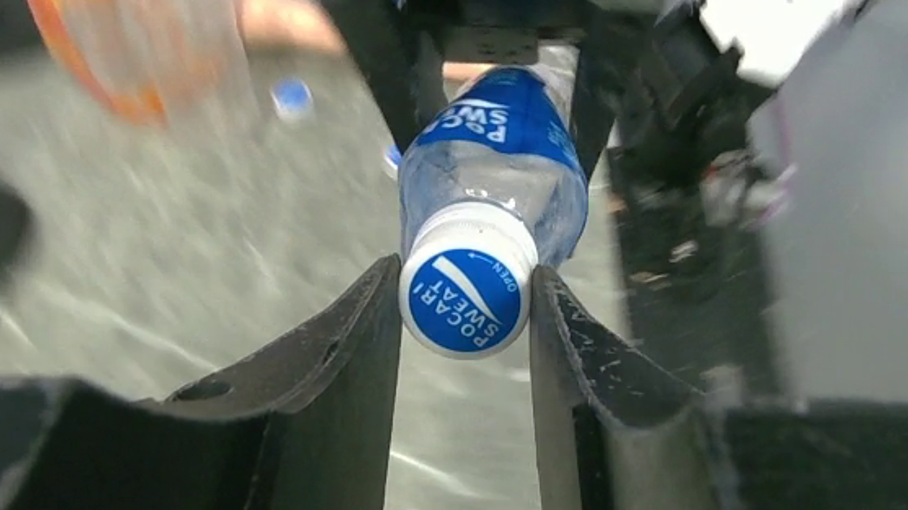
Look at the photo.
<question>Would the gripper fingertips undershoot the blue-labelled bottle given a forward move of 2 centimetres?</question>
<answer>yes</answer>
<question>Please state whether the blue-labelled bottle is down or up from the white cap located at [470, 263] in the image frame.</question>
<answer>up</answer>
